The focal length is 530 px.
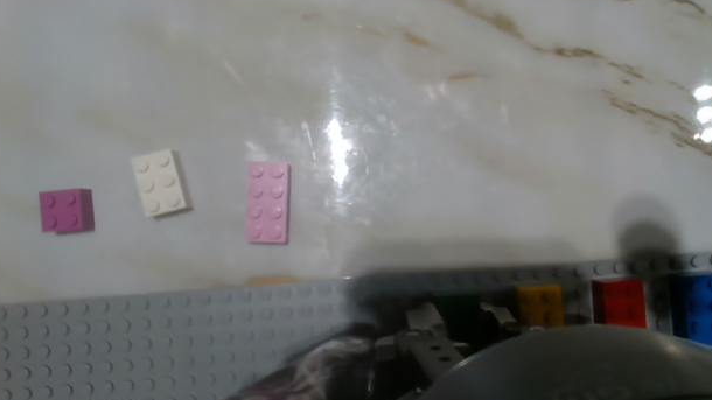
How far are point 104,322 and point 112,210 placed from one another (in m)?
0.045

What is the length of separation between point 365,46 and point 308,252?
8.9 centimetres

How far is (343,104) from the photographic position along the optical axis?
21.9 cm

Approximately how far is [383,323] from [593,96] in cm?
12.8

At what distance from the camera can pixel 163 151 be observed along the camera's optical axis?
20.9 centimetres

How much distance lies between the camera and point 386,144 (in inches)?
8.59

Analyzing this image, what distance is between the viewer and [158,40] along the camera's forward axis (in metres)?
0.219

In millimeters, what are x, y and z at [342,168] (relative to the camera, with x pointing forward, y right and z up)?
(218, -6, 13)

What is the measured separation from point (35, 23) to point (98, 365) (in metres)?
0.141

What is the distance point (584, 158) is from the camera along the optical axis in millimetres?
219

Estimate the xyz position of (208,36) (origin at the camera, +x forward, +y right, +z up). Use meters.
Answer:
(0.219, -0.061, 0.067)

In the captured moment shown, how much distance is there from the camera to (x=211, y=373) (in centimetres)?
21.2

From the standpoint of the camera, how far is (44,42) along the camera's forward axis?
218 mm

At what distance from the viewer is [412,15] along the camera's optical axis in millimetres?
220

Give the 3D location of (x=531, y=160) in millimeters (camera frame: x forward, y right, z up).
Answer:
(218, 73, 16)

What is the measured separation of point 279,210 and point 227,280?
3.7 centimetres

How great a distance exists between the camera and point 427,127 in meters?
0.219

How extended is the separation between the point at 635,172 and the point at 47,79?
0.244 meters
